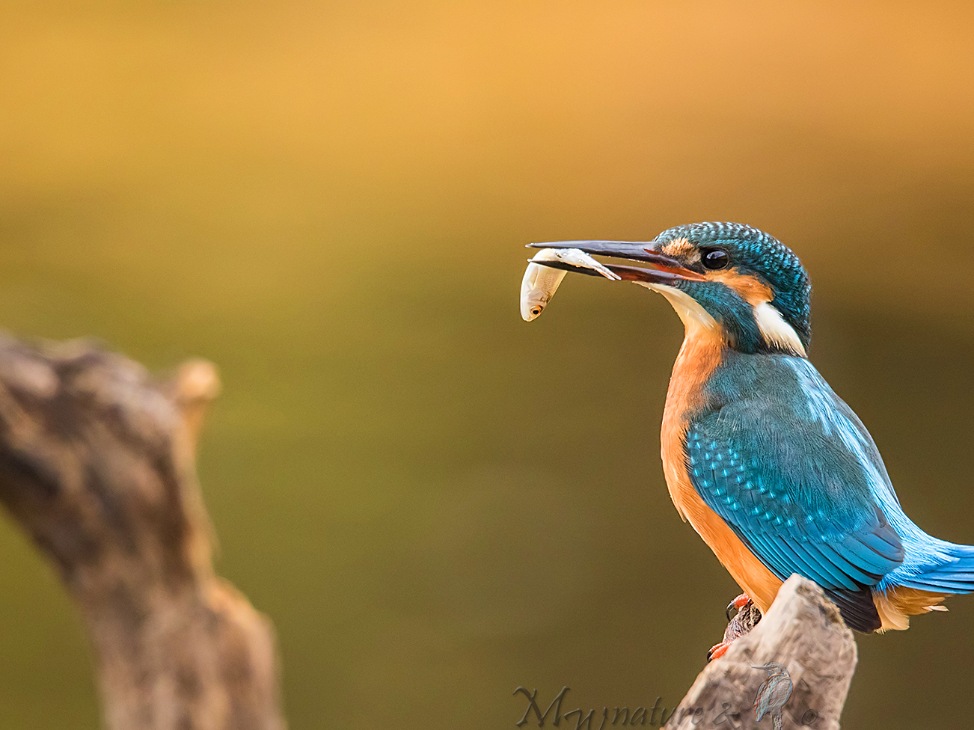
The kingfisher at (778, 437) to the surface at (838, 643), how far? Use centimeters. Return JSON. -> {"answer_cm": 5.9}
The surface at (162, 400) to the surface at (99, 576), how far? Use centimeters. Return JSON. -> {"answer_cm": 3.6}
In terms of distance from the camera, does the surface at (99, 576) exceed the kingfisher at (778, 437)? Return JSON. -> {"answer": false}
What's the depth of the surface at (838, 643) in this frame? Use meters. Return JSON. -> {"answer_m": 0.334}
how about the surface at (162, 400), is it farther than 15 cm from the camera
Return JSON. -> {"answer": true}
